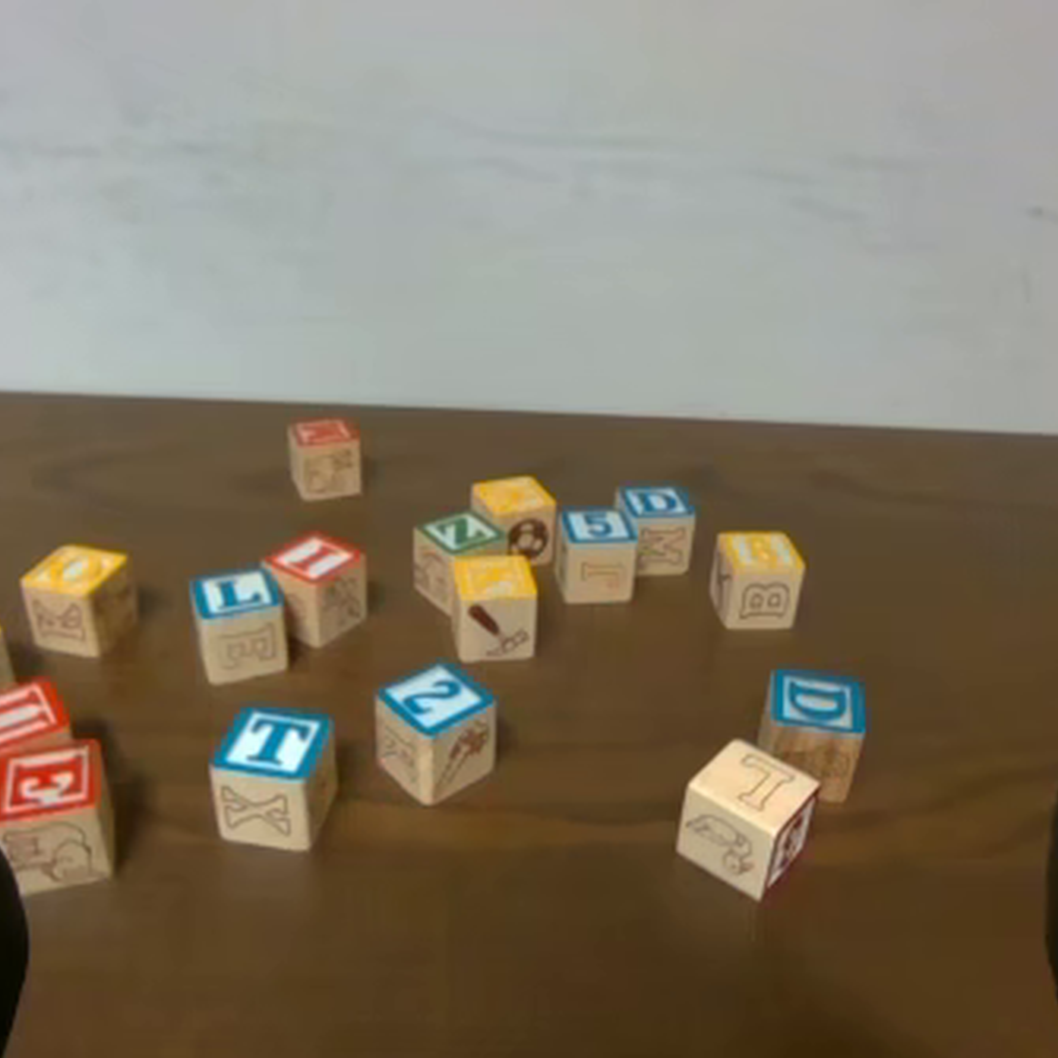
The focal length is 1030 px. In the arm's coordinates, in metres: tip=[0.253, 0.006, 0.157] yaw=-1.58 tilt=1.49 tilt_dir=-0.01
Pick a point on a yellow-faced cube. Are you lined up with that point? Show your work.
Yellow-faced cube: at (77, 585)
Where the gripper would land if lowered straight down: below the image
Gap right in the image ≈ -0.169 m
Gap up in the image ≈ 0.265 m
Image right, in the arm's axes = (cos(yaw), sin(yaw)) = (cos(-1.58), sin(-1.58)) = (-0.009, -1.000)
Image up, in the arm's axes = (-sin(yaw), cos(yaw)) = (1.000, -0.009)
Move = gap right × image right + gap up × image up = -0.169 × (-0.009, -1.000) + 0.265 × (1.000, -0.009) = (0.267, 0.167) m
Goal = tip + move = (0.253, 0.006) + (0.267, 0.167) = (0.520, 0.173) m
Distance to move = √(0.267² + 0.167²) = 0.315 m
Lined up (within 0.02 m)? 0.315 ≥ 0.02, so no
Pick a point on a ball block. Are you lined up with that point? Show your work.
Ball block: at (750, 794)
Where the gripper would land if lowered straight down: below the image
Gap right in the image ≈ 0.067 m
Gap up in the image ≈ 0.170 m
Image right, in the arm's axes = (cos(yaw), sin(yaw)) = (cos(-1.58), sin(-1.58)) = (-0.009, -1.000)
Image up, in the arm's axes = (-sin(yaw), cos(yaw)) = (1.000, -0.009)
Move = gap right × image right + gap up × image up = 0.067 × (-0.009, -1.000) + 0.170 × (1.000, -0.009) = (0.169, -0.069) m
Goal = tip + move = (0.253, 0.006) + (0.169, -0.069) = (0.422, -0.063) m
Distance to move = √(0.169² + (-0.069)²) = 0.183 m
Lined up (within 0.02 m)? 0.183 ≥ 0.02, so no
